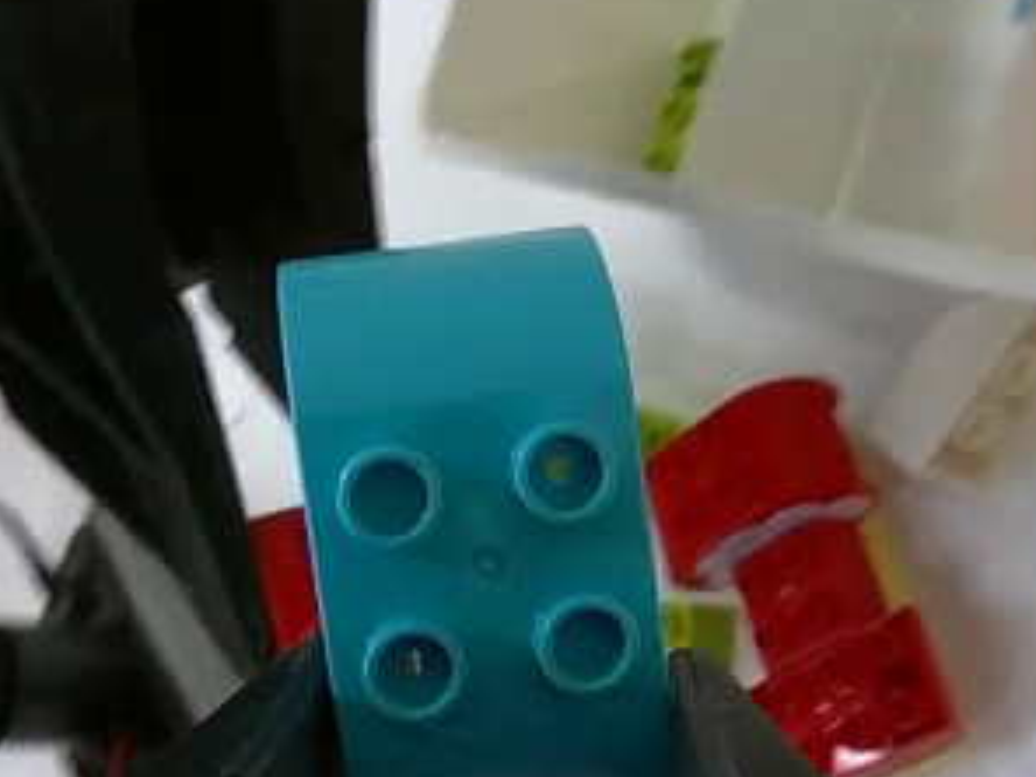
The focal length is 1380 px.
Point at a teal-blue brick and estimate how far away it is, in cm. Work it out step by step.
Location: (463, 400)
Opposite edges: (317, 565), (646, 519)
Apparent size = √((646 - 317)² + (565 - 519)²) = 332 px
Physical size ≈ 3.1 cm
Distance from the camera = focal length · physical size / apparent size = 1380 · 3.1 / 332 = 12.9 cm
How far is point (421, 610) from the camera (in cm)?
12.6
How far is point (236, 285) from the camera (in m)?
0.241
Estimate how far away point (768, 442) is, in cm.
34.1
